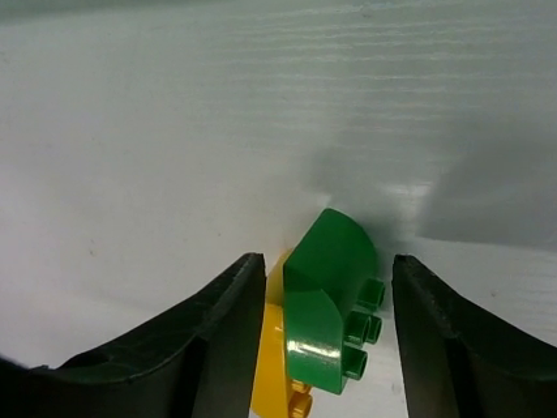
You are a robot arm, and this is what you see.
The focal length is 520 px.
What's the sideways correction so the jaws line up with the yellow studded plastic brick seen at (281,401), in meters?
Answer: 0.016 m to the left
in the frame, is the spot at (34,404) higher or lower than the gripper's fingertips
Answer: lower
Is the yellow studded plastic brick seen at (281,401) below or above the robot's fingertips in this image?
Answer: below
